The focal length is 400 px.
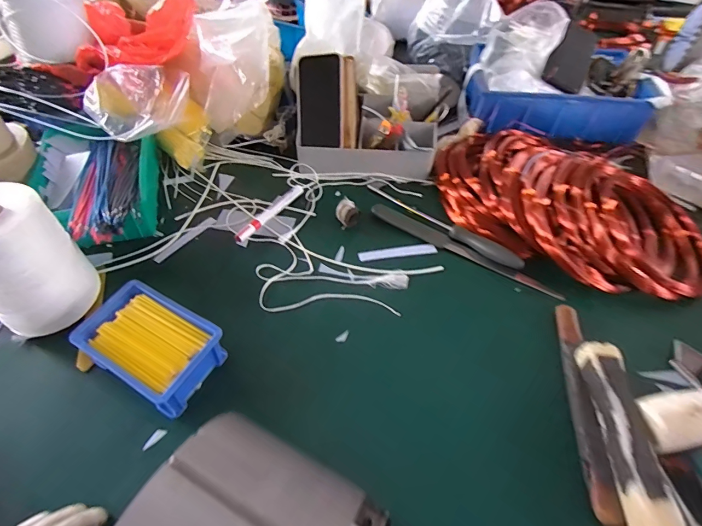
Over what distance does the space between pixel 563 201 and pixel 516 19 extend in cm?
38.8

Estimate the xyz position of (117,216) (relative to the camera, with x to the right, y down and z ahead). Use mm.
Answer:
(-297, -59, 481)

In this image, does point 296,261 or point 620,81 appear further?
point 620,81

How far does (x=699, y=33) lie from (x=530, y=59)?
36.5 centimetres

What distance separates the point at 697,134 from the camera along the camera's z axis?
718 millimetres

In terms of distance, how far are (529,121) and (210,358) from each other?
26.37 inches

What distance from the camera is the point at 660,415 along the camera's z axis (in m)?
0.41

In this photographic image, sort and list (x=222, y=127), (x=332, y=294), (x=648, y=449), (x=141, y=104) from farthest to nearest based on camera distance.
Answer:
(x=222, y=127), (x=141, y=104), (x=332, y=294), (x=648, y=449)

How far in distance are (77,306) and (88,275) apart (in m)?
0.04

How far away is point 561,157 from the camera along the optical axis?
25.15 inches

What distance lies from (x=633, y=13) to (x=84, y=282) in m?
1.41

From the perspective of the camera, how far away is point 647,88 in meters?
0.75

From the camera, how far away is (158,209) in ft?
1.99

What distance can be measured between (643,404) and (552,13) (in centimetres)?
63.1

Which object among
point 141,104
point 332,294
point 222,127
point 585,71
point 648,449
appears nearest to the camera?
point 648,449

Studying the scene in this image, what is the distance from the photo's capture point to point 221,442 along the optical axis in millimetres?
228

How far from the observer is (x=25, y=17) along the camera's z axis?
567mm

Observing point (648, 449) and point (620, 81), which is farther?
point (620, 81)

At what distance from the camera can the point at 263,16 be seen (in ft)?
2.03

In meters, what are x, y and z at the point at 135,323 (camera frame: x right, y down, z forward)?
(-0.251, 0.070, 0.443)

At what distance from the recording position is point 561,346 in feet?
1.61

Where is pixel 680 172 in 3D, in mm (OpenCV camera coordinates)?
(478, -133, 647)
